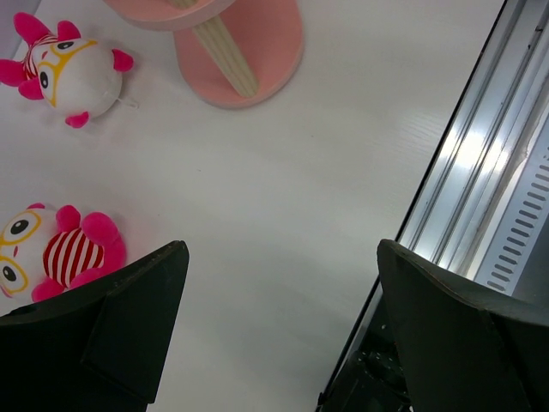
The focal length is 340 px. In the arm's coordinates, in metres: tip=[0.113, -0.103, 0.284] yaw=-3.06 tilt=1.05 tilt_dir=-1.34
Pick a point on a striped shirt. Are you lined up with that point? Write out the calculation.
Striped shirt: at (71, 253)
Going straight down, the gripper lands at: (340, 256)
Gap right in the image ~ -0.330 m
Gap up in the image ~ 0.002 m
Image right, in the arm's axes = (cos(yaw), sin(yaw)) = (cos(-3.06), sin(-3.06)) = (-0.997, -0.082)
Image up, in the arm's axes = (-sin(yaw), cos(yaw)) = (0.082, -0.997)
Move = gap right * image right + gap up * image up = -0.330 * (-0.997, -0.082) + 0.002 * (0.082, -0.997) = (0.329, 0.025) m
Goal = tip + move = (0.113, -0.103) + (0.329, 0.025) = (0.442, -0.078) m
Distance to move = sqrt(0.329**2 + 0.025**2) = 0.330 m
Lined up (within 0.02 m)? 0.330 >= 0.02, so no
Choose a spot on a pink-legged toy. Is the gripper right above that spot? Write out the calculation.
Pink-legged toy: at (54, 252)
Going straight down, the gripper lands at: (340, 256)
Gap right in the image ~ -0.350 m
Gap up in the image ~ 0.003 m
Image right, in the arm's axes = (cos(yaw), sin(yaw)) = (cos(-3.06), sin(-3.06)) = (-0.997, -0.082)
Image up, in the arm's axes = (-sin(yaw), cos(yaw)) = (0.082, -0.997)
Move = gap right * image right + gap up * image up = -0.350 * (-0.997, -0.082) + 0.003 * (0.082, -0.997) = (0.349, 0.026) m
Goal = tip + move = (0.113, -0.103) + (0.349, 0.026) = (0.462, -0.077) m
Distance to move = sqrt(0.349**2 + 0.026**2) = 0.350 m
Lined up (within 0.02 m)? 0.350 >= 0.02, so no
